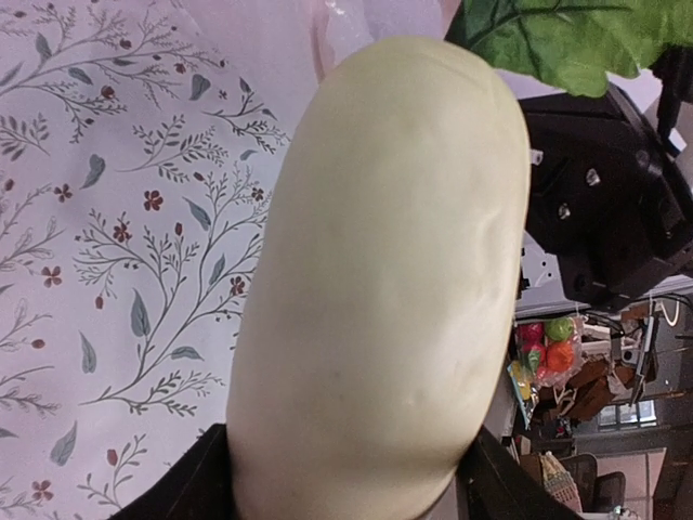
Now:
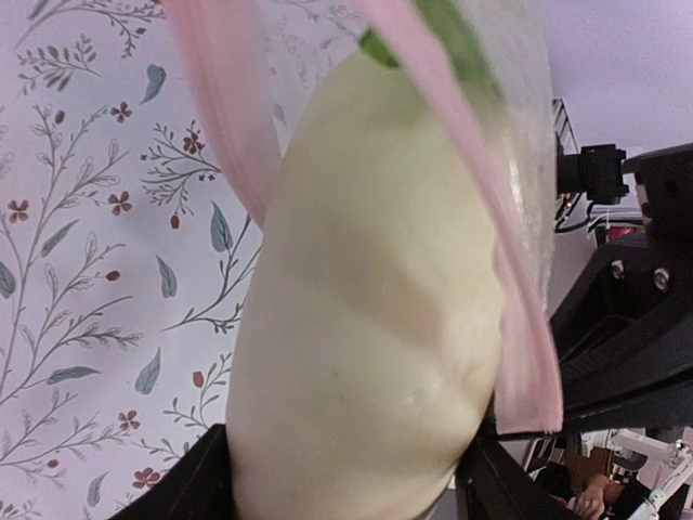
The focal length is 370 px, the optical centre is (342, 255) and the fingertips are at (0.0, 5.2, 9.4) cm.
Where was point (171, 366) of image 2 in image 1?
[87, 441]
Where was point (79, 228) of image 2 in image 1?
[12, 292]
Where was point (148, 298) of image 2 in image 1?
[69, 371]
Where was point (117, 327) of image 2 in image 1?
[37, 394]
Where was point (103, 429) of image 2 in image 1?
[15, 496]
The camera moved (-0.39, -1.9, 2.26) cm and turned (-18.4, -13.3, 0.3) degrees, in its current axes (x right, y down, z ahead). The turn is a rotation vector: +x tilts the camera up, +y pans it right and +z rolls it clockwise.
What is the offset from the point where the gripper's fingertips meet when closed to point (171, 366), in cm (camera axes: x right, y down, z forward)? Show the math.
Match in image 1: (87, 441)
Lens distortion: too large to triangulate
Depth ≈ 20.6 cm
Right of the camera ≈ -10.6 cm
Down from the camera ≈ 6.9 cm
From the fingertips = (right, down, depth) − fingertips = (-10.6, 6.9, 20.6) − (0.0, 5.2, 9.4) = (-10.6, 1.7, 11.2) cm
Would closing now pinch that exact spot? no
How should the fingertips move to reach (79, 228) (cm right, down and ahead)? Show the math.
Match in image 1: (12, 292)
Lens distortion: too large to triangulate
Depth ≈ 17.1 cm
Right of the camera ≈ -14.8 cm
Down from the camera ≈ -1.5 cm
From the fingertips = (right, down, depth) − fingertips = (-14.8, -1.5, 17.1) − (0.0, 5.2, 9.4) = (-14.8, -6.7, 7.7) cm
Would closing now pinch that exact spot? no
